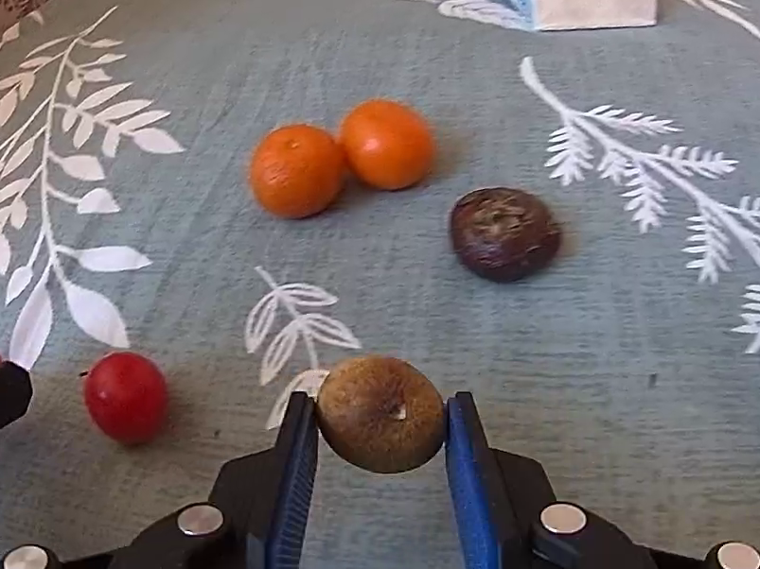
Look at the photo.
**Question:** Would the dark purple fruit at column 504, row 233 have to move leftward in the picture to reach its centre?
**Answer:** Yes

**Question:** To keep a tool well away from the brown round fruit at column 380, row 413, on which side of the dark purple fruit at column 504, row 233 should it wait, left or right in the image?
**Answer:** Right

